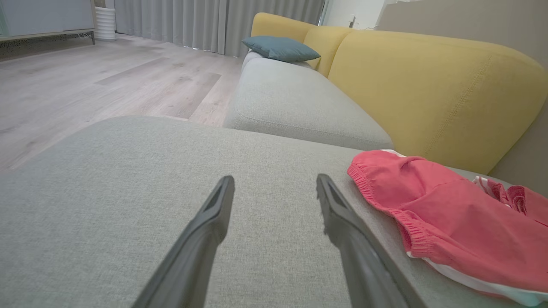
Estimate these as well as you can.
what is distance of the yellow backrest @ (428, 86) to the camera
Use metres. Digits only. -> 0.638
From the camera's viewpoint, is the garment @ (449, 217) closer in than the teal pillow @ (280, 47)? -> Yes
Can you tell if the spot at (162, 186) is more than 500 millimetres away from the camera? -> No
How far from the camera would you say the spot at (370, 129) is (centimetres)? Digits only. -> 68.6
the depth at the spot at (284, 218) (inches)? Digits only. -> 9.6
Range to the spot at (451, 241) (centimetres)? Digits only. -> 20.9
